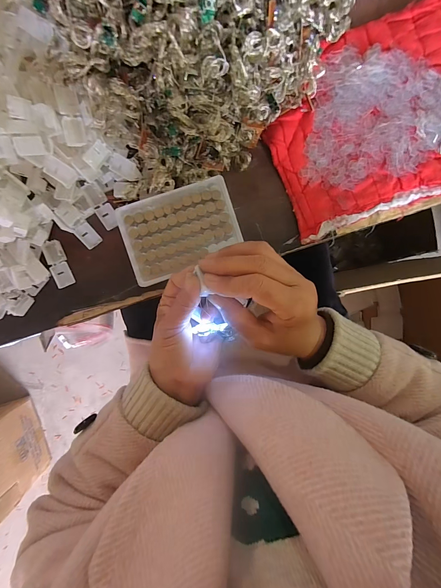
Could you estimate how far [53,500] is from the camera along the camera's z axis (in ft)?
0.926

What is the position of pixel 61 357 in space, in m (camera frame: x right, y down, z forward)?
(-0.612, 0.236, 1.057)

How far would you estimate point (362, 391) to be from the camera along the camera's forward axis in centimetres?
28.7

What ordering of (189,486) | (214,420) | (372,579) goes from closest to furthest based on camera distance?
(372,579), (189,486), (214,420)

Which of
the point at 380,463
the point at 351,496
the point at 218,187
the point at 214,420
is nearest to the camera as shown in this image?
the point at 351,496

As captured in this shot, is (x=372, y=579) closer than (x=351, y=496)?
Yes

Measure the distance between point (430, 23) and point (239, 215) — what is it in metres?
0.313

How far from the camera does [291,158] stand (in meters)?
0.320

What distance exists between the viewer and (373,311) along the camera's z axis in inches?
41.53

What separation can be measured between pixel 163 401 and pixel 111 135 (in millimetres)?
278

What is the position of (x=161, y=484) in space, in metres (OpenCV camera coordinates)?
(-0.045, 0.142, 0.214)

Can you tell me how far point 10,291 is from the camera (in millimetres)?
315

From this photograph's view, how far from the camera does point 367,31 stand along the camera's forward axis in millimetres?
315

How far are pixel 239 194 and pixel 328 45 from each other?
202mm

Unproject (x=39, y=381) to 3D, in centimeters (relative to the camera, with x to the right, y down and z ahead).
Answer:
(-68.6, 32.4, 104.6)

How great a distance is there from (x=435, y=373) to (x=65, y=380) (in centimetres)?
114.3

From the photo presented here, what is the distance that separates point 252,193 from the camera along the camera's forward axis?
0.332 metres

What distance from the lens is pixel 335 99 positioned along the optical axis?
0.316m

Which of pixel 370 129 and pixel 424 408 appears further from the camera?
pixel 370 129

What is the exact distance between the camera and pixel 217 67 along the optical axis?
237 mm

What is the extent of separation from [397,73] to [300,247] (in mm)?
229

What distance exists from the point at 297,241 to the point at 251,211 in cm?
6.7

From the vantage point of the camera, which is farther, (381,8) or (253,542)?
(381,8)
